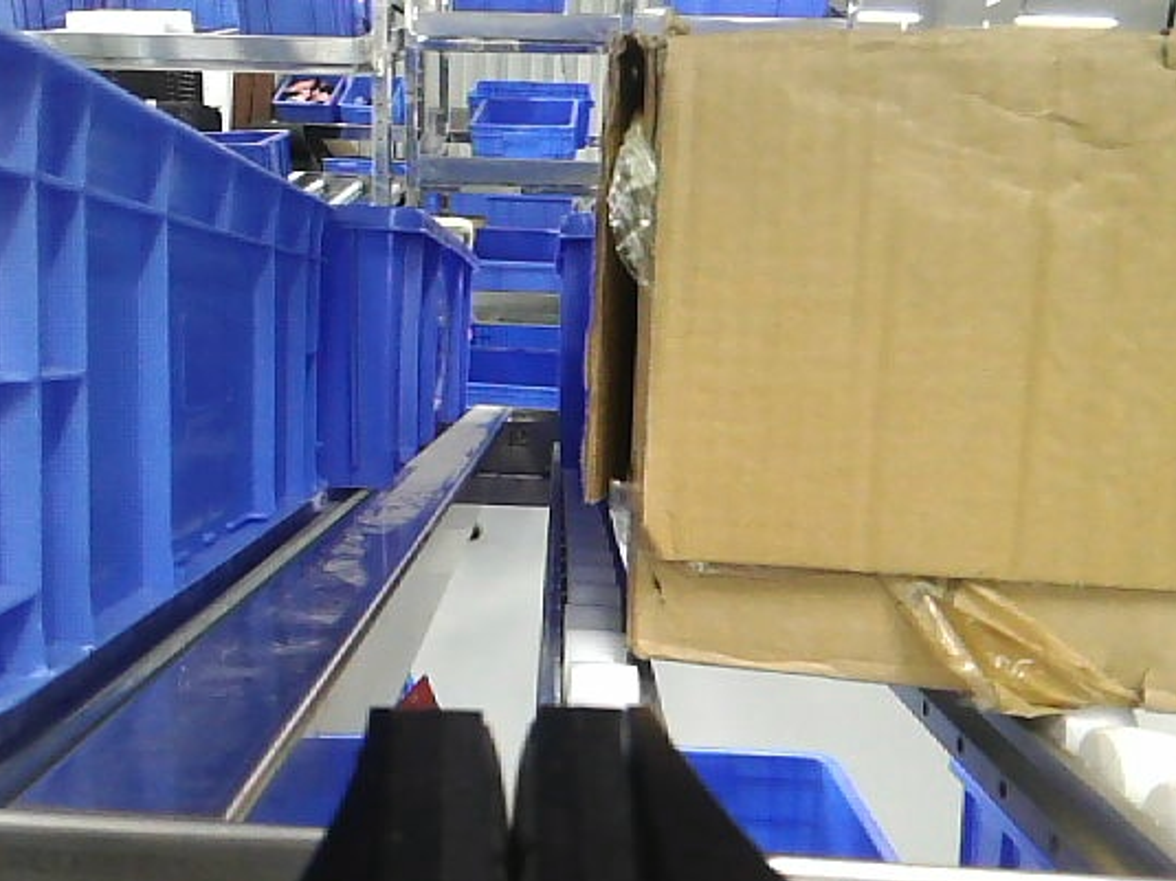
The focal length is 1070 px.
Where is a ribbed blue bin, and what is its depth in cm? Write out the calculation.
Pixel: (60, 295)
Edges: (67, 62), (67, 664)
Apparent size = 664 − 62 = 602 px
Physical size ≈ 16.0 cm
Distance from the camera = focal length × physical size ÷ apparent size = 1070 × 16.0 ÷ 602 = 28.4 cm
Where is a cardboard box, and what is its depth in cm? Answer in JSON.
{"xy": [911, 357], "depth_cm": 31.8}
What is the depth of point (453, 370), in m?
0.961
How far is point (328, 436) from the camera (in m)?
0.662
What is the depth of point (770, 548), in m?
0.334
